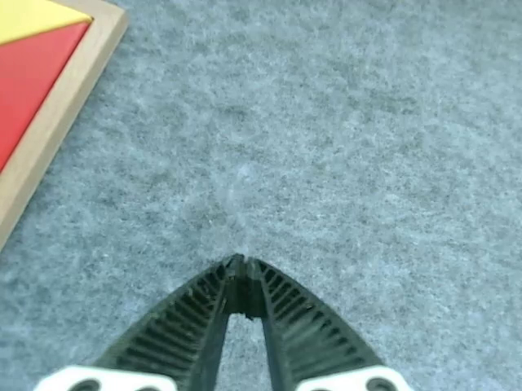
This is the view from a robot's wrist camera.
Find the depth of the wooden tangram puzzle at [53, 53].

Approx. 151 millimeters.

